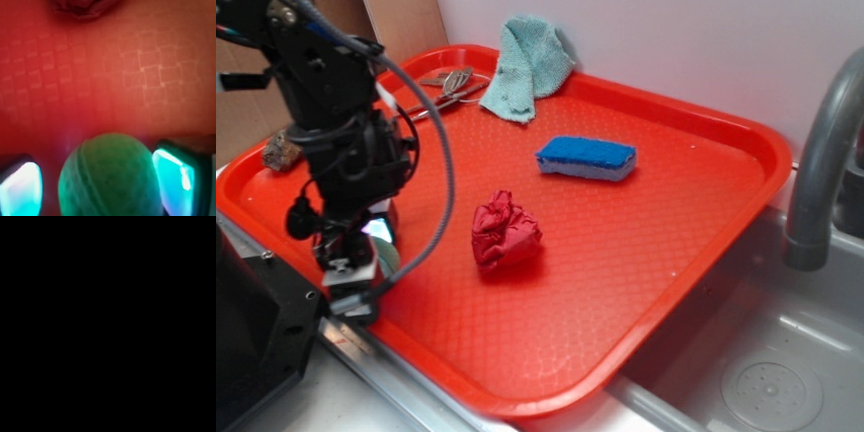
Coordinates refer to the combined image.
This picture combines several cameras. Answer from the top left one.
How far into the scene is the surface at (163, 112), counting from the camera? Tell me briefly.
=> It's roughly 7.2 cm from the lens.
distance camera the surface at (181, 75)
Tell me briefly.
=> 7.2 cm.
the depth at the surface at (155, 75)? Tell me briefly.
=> 7.2 cm or so.
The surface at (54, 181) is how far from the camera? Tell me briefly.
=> Estimated at 7.5 cm.
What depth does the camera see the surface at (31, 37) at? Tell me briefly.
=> 7.3 cm.
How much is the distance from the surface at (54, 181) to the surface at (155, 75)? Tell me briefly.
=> About 7.5 cm, straight-line.
